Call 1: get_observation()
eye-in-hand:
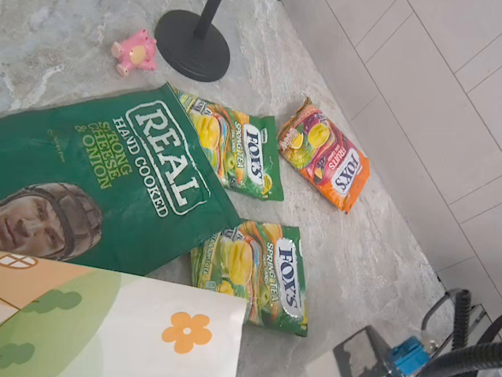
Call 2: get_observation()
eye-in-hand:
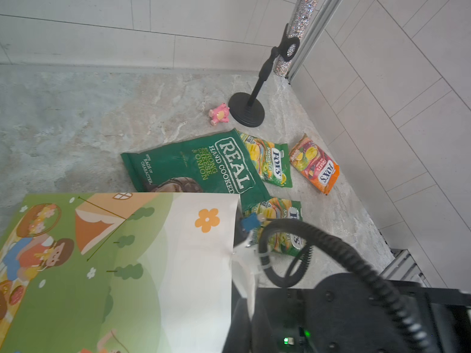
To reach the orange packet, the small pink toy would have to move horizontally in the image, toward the right.
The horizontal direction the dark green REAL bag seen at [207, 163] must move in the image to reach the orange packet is right.
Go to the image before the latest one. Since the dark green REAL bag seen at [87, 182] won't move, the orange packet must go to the left in the image to meet it.
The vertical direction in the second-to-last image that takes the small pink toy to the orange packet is down.
